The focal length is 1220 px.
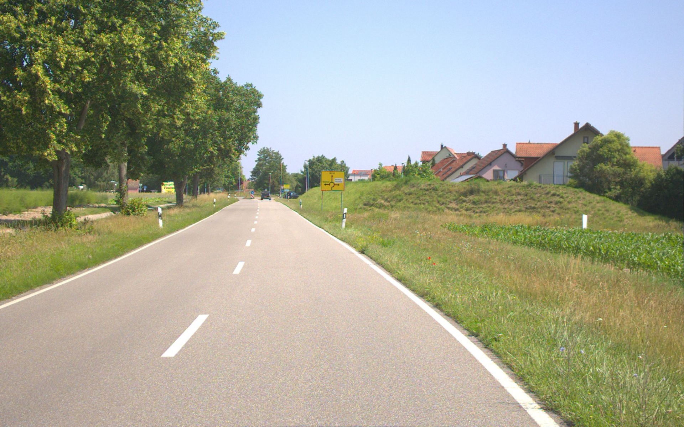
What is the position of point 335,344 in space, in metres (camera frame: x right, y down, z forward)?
(-0.04, 1.37, 12.35)

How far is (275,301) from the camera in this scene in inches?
681

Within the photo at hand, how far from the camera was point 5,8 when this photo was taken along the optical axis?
35.3 meters

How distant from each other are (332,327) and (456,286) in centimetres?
382

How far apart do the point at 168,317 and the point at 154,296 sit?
2938 millimetres

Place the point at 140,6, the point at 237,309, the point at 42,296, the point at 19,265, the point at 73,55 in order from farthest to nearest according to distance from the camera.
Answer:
1. the point at 140,6
2. the point at 73,55
3. the point at 19,265
4. the point at 42,296
5. the point at 237,309

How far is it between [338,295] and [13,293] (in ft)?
15.7

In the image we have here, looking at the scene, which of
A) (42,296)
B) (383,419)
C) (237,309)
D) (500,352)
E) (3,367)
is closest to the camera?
(383,419)

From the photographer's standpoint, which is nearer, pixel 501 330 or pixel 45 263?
pixel 501 330

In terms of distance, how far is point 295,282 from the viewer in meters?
20.7

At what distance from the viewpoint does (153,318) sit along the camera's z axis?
49.4ft

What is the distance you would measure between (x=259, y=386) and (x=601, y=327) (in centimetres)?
553

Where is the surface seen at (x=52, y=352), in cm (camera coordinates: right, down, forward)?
(-280, 139, 1193)

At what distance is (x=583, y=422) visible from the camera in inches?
307

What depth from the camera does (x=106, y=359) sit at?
11.3 meters

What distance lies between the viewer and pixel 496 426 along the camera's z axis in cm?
800

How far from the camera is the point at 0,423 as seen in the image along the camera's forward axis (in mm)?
8216

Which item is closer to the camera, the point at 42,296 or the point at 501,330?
the point at 501,330

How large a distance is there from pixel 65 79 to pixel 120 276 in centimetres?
1573

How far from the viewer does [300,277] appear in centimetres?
2229

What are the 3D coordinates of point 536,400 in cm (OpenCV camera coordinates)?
(144, 140, 897)

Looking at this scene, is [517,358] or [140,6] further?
[140,6]

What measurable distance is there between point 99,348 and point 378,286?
325 inches
